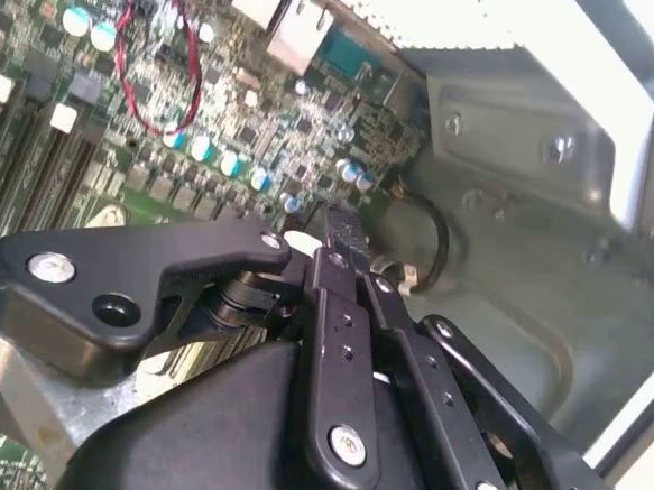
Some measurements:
**Question:** I need to know which of point (320,427) and point (618,243) is farther from the camera.
**Answer:** Point (618,243).

**Question:** Along the viewing direction, how far away is point (375,286)? Round it.
**Answer:** 13 cm.

**Question:** If I'm looking through this camera, how far away is point (307,432)? Round it.
**Answer:** 6 cm.

**Question:** Could you tell me how far apart point (320,427) and point (458,416) really are? Round it.
**Answer:** 3 cm.

**Question:** Quick one: depth of point (458,416)? Round it.
**Answer:** 8 cm.

**Question:** Camera-wise, point (477,206) or point (372,199), which is closer?
**Answer:** Point (477,206).

**Question:** How far is point (618,243) from point (307,432)? Round it.
**Answer:** 11 cm.

**Question:** distance point (477,206) and point (372,199)
Round it.
**Answer:** 6 cm.

